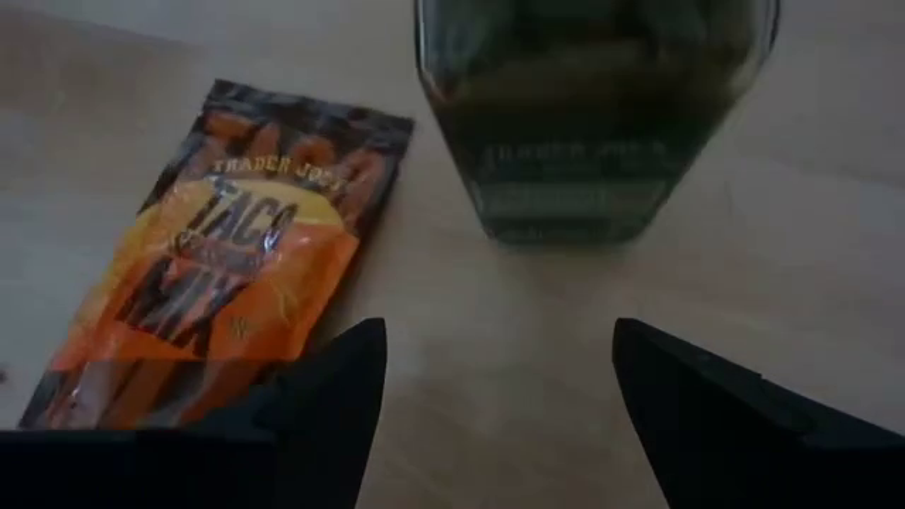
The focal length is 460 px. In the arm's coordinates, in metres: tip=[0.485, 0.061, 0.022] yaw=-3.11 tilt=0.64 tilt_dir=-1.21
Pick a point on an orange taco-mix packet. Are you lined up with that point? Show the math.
Orange taco-mix packet: at (214, 241)
Where the gripper would land if lowered vertically: (510, 340)
Gap right in the picture ≈ -0.087 m
Gap up in the picture ≈ 0.029 m
Picture right, in the arm's axes = (cos(yaw), sin(yaw)) = (cos(-3.11), sin(-3.11)) = (-1.000, -0.032)
Picture up, in the arm's axes = (-sin(yaw), cos(yaw)) = (0.032, -1.000)
Move = gap right · picture right + gap up · picture up = -0.087 · (-1.000, -0.032) + 0.029 · (0.032, -1.000) = (0.088, -0.026) m
New position = tip + move = (0.485, 0.061) + (0.088, -0.026) = (0.573, 0.035) m
Distance to move = √(0.088² + (-0.026)²) = 0.092 m
Lined up (within 0.02 m)? 0.092 ≥ 0.02, so no
